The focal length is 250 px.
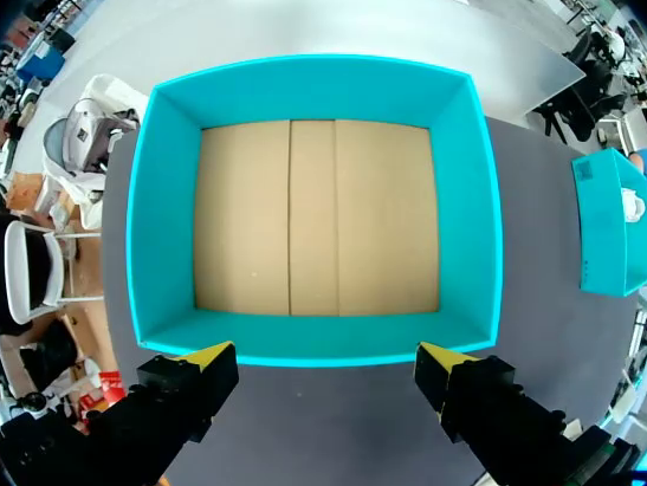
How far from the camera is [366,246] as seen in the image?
33.2 cm

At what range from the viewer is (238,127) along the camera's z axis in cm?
33.7

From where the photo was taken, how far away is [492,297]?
0.200 m

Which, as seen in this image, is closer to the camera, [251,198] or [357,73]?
[357,73]

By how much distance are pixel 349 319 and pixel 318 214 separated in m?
0.144

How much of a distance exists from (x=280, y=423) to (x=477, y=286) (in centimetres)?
35.9

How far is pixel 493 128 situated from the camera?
1.123 ft

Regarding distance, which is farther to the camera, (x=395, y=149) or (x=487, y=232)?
(x=395, y=149)

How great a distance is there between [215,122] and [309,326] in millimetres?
322

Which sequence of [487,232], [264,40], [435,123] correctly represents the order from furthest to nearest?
[264,40] → [435,123] → [487,232]

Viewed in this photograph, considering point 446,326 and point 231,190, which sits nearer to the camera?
point 446,326

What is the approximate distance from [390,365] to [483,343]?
6.78 inches

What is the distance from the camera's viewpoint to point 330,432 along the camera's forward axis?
328mm

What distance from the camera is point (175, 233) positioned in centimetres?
28.9

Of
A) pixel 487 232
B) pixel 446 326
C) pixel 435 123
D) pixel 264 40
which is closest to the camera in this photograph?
pixel 487 232

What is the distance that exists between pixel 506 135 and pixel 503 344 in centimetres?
38.2

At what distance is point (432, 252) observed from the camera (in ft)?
1.090

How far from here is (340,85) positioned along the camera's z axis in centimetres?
25.3

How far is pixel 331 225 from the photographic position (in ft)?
1.092

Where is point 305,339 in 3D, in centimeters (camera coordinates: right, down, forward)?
(-1.8, 9.9, 24.3)

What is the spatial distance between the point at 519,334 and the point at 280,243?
1.467 feet

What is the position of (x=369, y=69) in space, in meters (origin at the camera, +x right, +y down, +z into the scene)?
(0.048, -0.187, 0.218)

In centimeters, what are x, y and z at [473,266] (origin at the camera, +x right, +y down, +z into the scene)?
(16.6, 2.5, 24.1)
